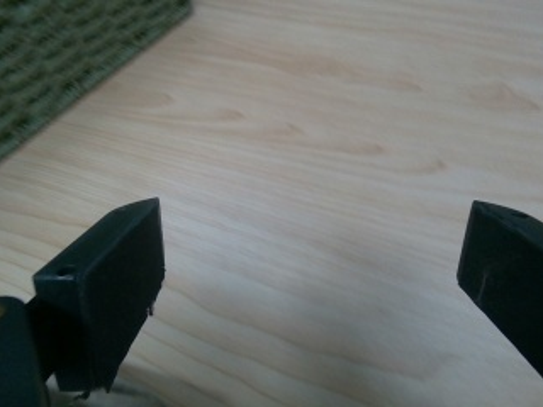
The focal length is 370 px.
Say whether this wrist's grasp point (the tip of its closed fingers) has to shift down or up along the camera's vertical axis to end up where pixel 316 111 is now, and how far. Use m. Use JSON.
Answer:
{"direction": "up", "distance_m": 0.061}

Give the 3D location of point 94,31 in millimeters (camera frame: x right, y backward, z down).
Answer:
(-111, -230, -108)

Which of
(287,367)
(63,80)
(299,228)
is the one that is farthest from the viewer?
(63,80)

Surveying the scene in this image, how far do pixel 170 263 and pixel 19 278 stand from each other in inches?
2.78

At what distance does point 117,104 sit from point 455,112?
0.669 feet

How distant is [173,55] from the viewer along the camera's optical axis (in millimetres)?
258

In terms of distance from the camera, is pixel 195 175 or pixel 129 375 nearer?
pixel 129 375

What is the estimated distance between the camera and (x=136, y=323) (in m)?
0.079

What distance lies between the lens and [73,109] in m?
0.234

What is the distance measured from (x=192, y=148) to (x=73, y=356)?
155 millimetres

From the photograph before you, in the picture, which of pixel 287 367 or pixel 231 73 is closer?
pixel 287 367

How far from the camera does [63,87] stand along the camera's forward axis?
22.7 centimetres

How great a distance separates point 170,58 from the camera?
256 mm

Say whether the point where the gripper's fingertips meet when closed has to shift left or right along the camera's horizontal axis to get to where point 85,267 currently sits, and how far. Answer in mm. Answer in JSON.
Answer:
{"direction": "left", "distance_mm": 42}

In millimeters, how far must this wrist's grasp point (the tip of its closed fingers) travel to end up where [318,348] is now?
62

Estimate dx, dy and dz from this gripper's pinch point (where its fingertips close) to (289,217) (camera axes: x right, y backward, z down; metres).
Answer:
(-0.001, -0.067, 0.001)

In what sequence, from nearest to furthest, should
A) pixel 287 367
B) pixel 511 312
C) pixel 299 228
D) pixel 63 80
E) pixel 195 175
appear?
pixel 511 312 → pixel 287 367 → pixel 299 228 → pixel 195 175 → pixel 63 80

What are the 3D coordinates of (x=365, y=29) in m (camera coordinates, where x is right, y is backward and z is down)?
(0.067, -0.260, -0.124)

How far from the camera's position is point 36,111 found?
0.219 m

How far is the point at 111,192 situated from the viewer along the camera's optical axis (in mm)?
195

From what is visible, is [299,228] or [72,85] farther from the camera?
[72,85]

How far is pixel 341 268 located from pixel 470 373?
0.062m

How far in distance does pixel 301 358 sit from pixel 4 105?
0.674 feet

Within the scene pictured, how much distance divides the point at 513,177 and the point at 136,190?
7.63 inches

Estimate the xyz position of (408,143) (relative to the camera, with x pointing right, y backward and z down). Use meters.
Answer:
(0.074, -0.199, -0.033)

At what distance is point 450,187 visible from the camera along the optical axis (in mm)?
183

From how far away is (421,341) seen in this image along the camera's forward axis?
145mm
